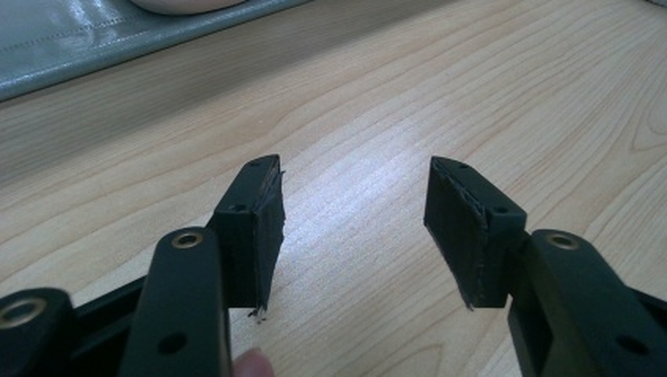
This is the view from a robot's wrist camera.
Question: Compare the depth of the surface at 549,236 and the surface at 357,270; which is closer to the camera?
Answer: the surface at 549,236

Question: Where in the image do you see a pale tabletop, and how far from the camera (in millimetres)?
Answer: 378,102, 191 millimeters

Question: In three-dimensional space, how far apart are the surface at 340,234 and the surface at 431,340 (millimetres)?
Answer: around 56 millimeters

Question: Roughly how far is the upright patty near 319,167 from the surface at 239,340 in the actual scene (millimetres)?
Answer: upright patty not visible

